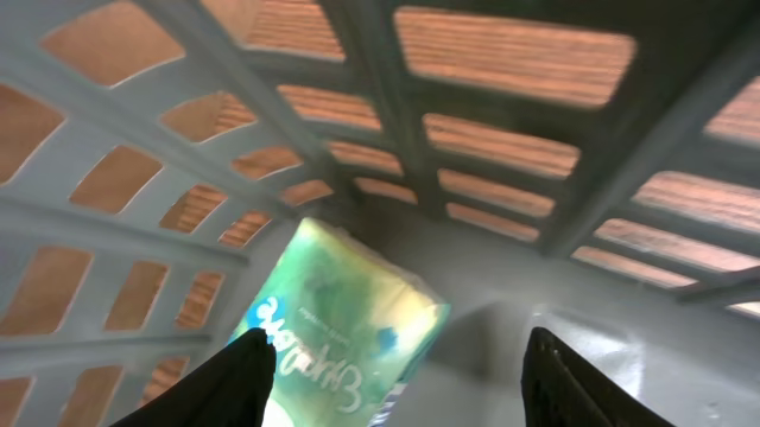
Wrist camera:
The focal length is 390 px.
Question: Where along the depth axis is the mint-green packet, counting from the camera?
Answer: 112mm.

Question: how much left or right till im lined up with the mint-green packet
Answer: Left: 8mm.

